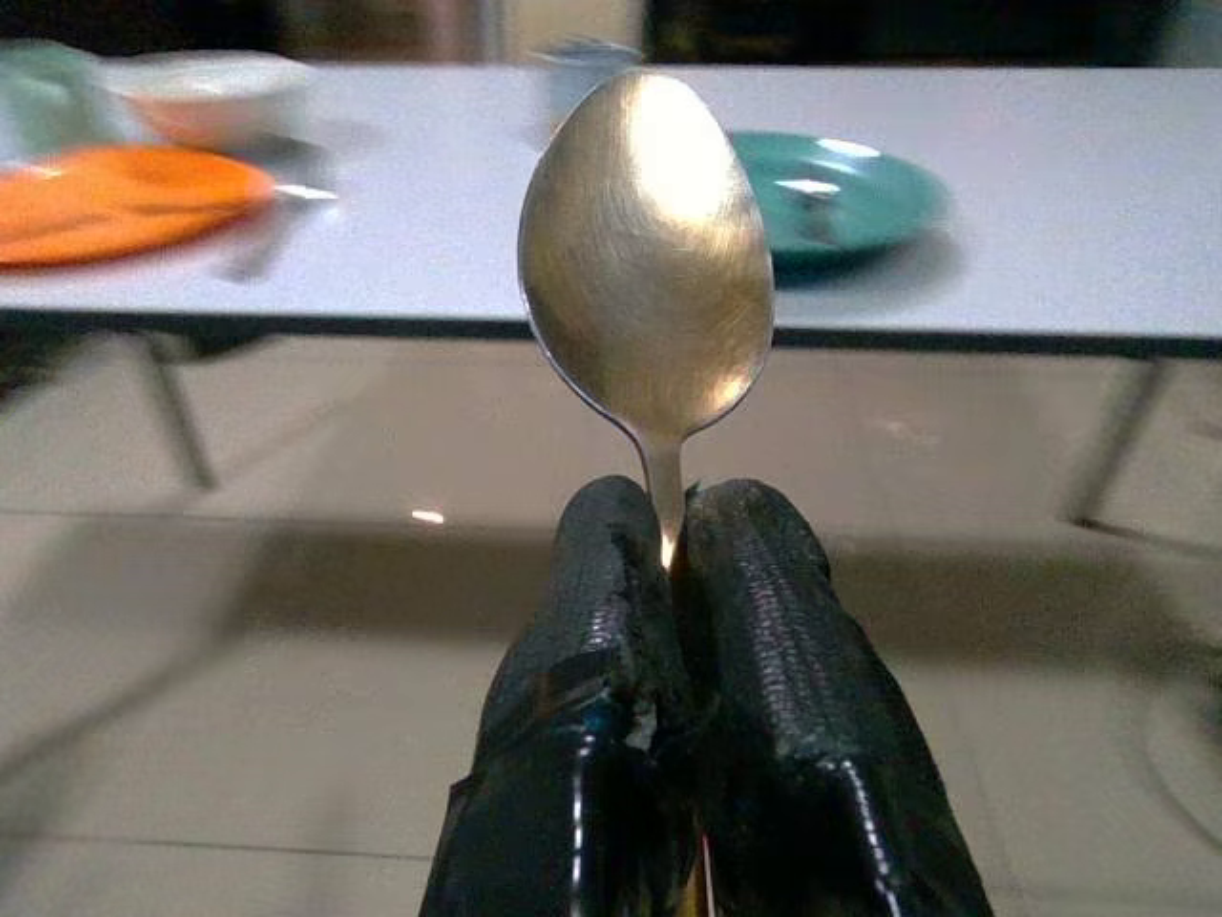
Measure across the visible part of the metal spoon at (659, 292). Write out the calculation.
Real size ~ 3.7 cm
Edge pixels: (554, 363), (762, 224)
Apparent size = sqrt((762 - 554)**2 + (363 - 224)**2) = 250 px
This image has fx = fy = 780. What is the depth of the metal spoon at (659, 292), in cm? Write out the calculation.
Depth = focal length * real size / apparent size = 780 * 3.7 / 250 = 11.5 cm
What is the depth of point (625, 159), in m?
0.109
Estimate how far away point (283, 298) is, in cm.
41.2
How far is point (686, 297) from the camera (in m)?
0.110
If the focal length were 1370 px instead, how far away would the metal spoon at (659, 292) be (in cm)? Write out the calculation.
Depth = focal length * real size / apparent size = 1370 * 3.7 / 250 = 20.3 cm
